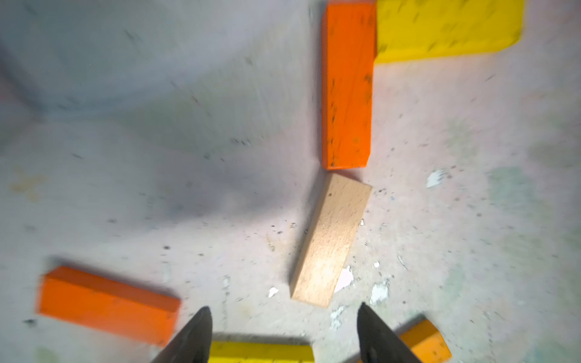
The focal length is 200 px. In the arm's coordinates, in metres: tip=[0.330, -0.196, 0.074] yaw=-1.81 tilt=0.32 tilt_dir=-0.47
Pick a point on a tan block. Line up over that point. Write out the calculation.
Tan block: pixel (331, 240)
Where the gripper would land: (278, 254)
Offset right in the picture ≈ 0.034 m
Offset up in the picture ≈ 0.014 m
Picture right, in the arm's axes = (cos(yaw), sin(yaw)) = (cos(-1.81), sin(-1.81)) = (-0.237, -0.972)
Picture up, in the arm's axes = (-sin(yaw), cos(yaw)) = (0.972, -0.237)
Move = offset right × picture right + offset up × picture up = 0.034 × (-0.237, -0.972) + 0.014 × (0.972, -0.237) = (0.006, -0.036) m
Goal = tip + move = (0.330, -0.196) + (0.006, -0.036) = (0.336, -0.232) m
Distance to move = √(0.006² + (-0.036)²) = 0.036 m
Already lined up (within 0.02 m)? 0.036 ≥ 0.02, so no
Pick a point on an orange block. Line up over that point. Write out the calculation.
Orange block: pixel (346, 85)
Where the gripper would land: (278, 254)
Offset right in the picture ≈ 0.038 m
Offset up in the picture ≈ 0.105 m
Picture right, in the arm's axes = (cos(yaw), sin(yaw)) = (cos(-1.81), sin(-1.81)) = (-0.237, -0.972)
Picture up, in the arm's axes = (-sin(yaw), cos(yaw)) = (0.972, -0.237)
Move = offset right × picture right + offset up × picture up = 0.038 × (-0.237, -0.972) + 0.105 × (0.972, -0.237) = (0.093, -0.062) m
Goal = tip + move = (0.330, -0.196) + (0.093, -0.062) = (0.423, -0.258) m
Distance to move = √(0.093² + (-0.062)²) = 0.112 m
Already lined up (within 0.02 m)? 0.112 ≥ 0.02, so no
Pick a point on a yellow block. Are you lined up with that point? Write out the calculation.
Yellow block: pixel (446, 28)
Where the gripper would land: (278, 254)
Offset right in the picture ≈ 0.095 m
Offset up in the picture ≈ 0.133 m
Picture right, in the arm's axes = (cos(yaw), sin(yaw)) = (cos(-1.81), sin(-1.81)) = (-0.237, -0.972)
Picture up, in the arm's axes = (-sin(yaw), cos(yaw)) = (0.972, -0.237)
Move = offset right × picture right + offset up × picture up = 0.095 × (-0.237, -0.972) + 0.133 × (0.972, -0.237) = (0.107, -0.124) m
Goal = tip + move = (0.330, -0.196) + (0.107, -0.124) = (0.437, -0.320) m
Distance to move = √(0.107² + (-0.124)²) = 0.164 m
Lined up (within 0.02 m)? 0.164 ≥ 0.02, so no
